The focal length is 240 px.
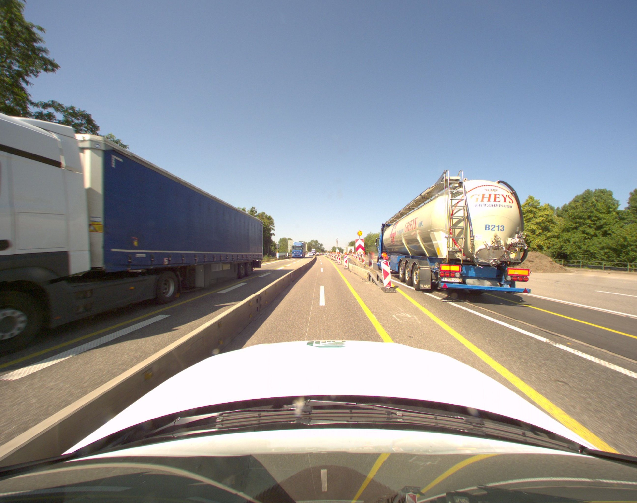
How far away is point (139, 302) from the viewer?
6.35 m

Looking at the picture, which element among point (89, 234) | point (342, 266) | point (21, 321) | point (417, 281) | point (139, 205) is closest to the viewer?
point (21, 321)

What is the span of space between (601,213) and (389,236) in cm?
3385

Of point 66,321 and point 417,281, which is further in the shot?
point 417,281

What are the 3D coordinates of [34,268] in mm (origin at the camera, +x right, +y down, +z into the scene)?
(-4764, 294, 3939)

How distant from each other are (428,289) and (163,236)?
847 cm

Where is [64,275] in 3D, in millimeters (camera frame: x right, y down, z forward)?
(-4683, 452, 4317)

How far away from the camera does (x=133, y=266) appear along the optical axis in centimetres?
590

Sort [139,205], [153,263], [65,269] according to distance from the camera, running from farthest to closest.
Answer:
[153,263] → [139,205] → [65,269]

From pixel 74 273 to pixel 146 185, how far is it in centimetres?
283

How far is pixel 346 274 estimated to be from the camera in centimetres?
1649

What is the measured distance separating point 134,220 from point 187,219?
2.41 m

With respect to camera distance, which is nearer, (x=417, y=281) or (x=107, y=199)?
(x=107, y=199)

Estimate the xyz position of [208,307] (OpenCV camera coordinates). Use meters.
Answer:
(-3.28, 1.62, 6.85)

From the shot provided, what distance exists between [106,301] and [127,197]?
2.50 metres

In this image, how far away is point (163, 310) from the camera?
21.3 feet

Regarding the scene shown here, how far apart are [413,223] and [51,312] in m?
10.4

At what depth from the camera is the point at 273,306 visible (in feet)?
22.2

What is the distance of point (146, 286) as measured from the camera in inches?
249

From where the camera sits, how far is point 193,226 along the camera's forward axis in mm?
8692

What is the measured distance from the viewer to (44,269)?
13.3 feet

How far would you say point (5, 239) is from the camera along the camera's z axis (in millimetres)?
3571

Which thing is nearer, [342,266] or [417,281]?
[417,281]
